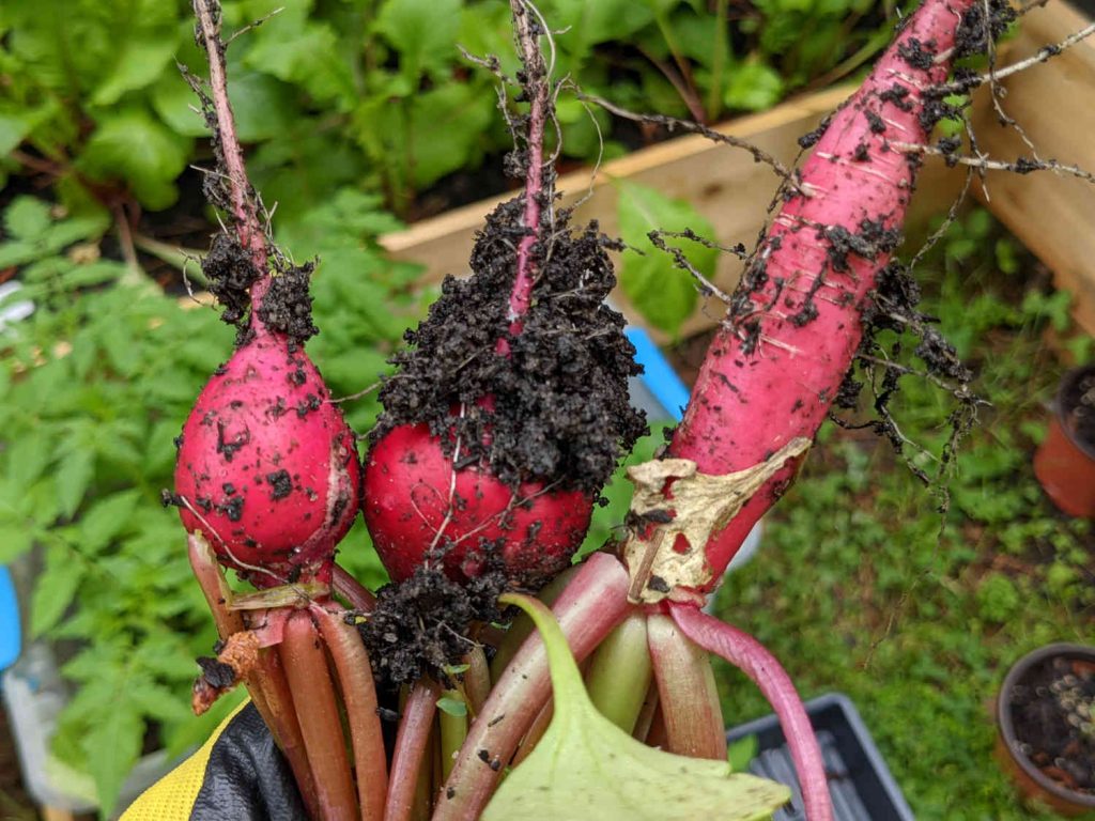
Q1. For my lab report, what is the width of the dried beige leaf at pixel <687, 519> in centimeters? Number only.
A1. 2.4

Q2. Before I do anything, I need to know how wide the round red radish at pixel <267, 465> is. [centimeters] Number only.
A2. 3.2

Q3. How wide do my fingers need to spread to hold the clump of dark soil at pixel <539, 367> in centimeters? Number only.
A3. 4.9

